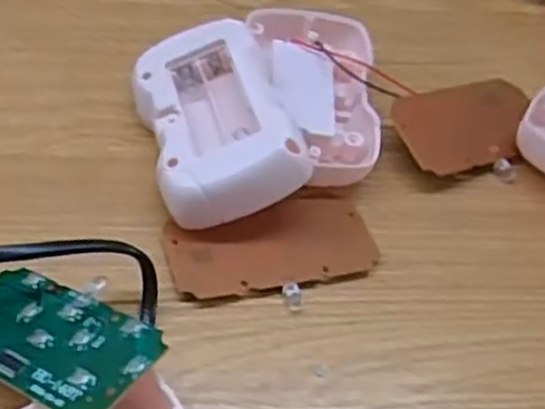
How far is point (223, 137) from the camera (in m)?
0.283
